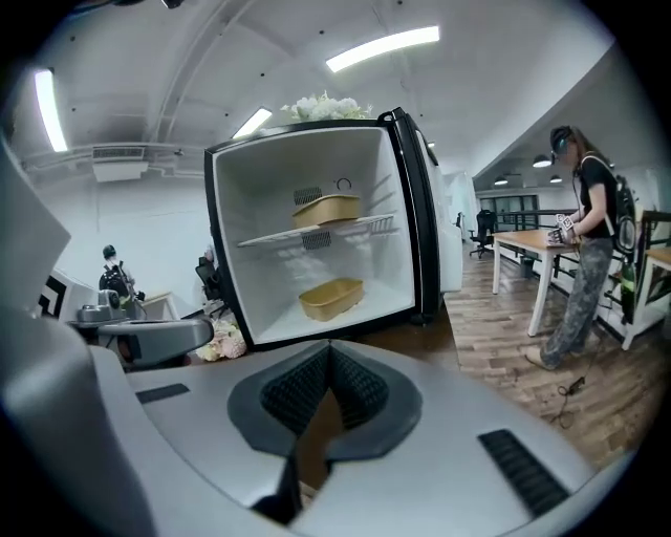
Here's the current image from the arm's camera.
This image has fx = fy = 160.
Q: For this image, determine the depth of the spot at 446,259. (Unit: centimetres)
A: 30.1 cm
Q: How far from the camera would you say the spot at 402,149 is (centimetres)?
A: 27.9 cm
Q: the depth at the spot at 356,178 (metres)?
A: 0.487 m
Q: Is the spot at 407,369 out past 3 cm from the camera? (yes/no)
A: yes
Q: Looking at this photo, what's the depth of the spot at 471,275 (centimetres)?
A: 220.9 cm
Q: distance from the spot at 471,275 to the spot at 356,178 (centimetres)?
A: 289.7 cm
